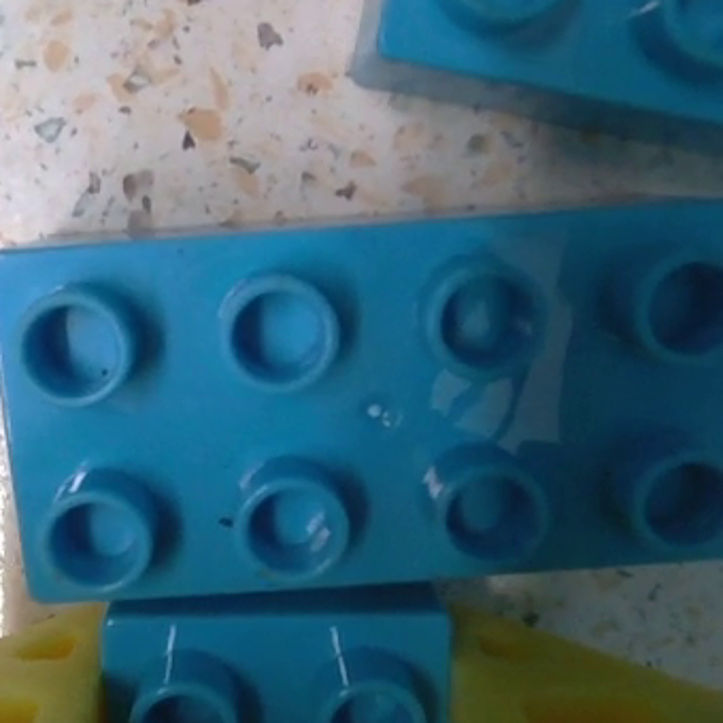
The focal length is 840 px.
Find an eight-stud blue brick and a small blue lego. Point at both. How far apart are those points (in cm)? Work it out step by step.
Eight-stud blue brick: pixel (464, 394), depth ≈ 7.0 cm
Small blue lego: pixel (286, 713), depth ≈ 7.5 cm
Gap in the image plane ≈ 3.3 cm
Depth gap = 7.5 − 7.0 = 0.5 cm
Straight-line distance = √(gap in the image plane² + depth gap²) = √(3.3² + 0.5²) = 3.3 cm
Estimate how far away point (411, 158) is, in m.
0.085
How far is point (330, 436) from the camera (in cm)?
7.1
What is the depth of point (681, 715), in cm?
6.5
